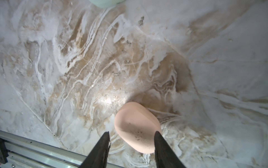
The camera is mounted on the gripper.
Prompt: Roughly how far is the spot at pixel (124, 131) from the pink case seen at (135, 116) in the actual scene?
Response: 2.1 centimetres.

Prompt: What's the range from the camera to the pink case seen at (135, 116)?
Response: 10.1 centimetres.

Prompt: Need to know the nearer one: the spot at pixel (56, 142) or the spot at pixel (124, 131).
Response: The spot at pixel (124, 131).

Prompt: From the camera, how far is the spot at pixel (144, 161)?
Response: 14.3 centimetres.

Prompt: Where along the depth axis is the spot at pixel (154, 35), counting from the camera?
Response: 10.4 centimetres.

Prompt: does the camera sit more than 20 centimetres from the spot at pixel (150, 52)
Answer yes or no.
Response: No.

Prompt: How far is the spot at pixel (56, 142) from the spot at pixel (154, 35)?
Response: 25.8 centimetres.

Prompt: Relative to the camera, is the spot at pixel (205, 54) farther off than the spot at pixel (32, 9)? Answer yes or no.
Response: No.

